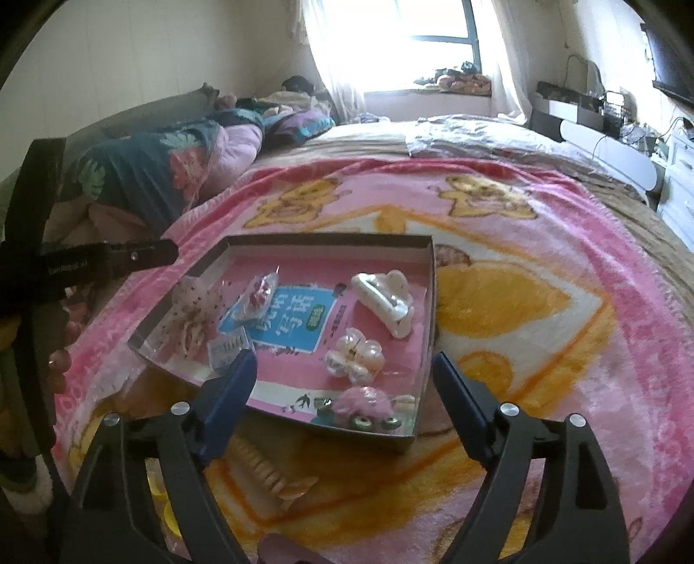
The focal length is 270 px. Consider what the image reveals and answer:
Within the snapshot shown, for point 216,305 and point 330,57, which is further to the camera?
point 330,57

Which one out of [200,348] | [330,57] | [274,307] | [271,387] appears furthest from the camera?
[330,57]

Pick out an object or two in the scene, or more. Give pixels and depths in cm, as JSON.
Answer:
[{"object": "beige spiral clip", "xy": [265, 471], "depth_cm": 14.0}, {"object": "pearly flower clip", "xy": [354, 360], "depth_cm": 19.2}]

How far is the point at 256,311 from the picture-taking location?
26.7 centimetres

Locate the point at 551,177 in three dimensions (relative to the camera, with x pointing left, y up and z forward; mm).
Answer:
(-519, 270, 477)

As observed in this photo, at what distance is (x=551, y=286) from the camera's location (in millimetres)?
236

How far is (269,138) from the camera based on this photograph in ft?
3.67

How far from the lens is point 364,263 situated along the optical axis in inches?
12.68

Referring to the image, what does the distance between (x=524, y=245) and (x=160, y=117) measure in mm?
1982

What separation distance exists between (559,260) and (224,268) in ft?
1.54

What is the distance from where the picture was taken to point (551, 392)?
0.15 m

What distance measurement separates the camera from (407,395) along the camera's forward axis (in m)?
0.18

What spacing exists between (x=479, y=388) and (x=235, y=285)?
0.32m

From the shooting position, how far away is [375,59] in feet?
6.70

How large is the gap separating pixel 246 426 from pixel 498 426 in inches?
7.36

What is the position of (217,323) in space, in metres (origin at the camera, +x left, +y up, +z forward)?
(0.142, -0.043, 0.272)

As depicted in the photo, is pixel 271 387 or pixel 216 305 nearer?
pixel 271 387

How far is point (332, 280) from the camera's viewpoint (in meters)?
0.31
